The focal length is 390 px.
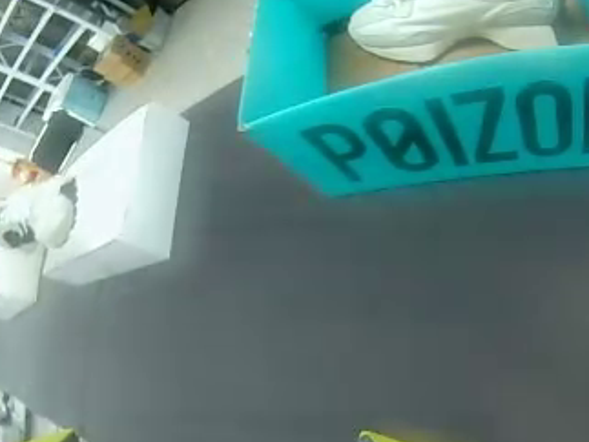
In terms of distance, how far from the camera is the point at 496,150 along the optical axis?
0.321 metres

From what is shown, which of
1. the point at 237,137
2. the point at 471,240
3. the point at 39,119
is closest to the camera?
the point at 471,240

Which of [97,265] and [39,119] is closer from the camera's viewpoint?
[97,265]

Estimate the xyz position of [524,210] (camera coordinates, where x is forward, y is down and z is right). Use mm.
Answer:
(329, -21, 225)

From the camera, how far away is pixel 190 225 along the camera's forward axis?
616 millimetres

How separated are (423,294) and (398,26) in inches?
12.21

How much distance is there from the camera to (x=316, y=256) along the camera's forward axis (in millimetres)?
452

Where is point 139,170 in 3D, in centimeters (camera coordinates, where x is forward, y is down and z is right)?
(60.3, -9.0, -25.3)

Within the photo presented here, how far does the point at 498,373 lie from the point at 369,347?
137 millimetres

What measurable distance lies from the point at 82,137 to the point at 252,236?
4.952ft

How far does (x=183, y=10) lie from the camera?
3103 millimetres

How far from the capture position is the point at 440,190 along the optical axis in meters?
0.390

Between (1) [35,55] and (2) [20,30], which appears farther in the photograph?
(1) [35,55]

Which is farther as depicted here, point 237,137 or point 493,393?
point 237,137

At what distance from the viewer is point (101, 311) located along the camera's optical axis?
0.711 meters

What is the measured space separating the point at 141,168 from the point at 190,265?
0.188 metres

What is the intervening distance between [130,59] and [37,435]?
3311 millimetres

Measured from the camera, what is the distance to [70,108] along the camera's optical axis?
3168mm

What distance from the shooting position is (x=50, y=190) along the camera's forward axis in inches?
21.15

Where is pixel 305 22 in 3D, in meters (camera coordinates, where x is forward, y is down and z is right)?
(0.533, -0.302, 0.029)

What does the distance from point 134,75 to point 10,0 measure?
1999 mm

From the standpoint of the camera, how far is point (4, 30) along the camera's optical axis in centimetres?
285.1

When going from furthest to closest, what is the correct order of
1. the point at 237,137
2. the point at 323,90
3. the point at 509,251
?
the point at 237,137, the point at 323,90, the point at 509,251
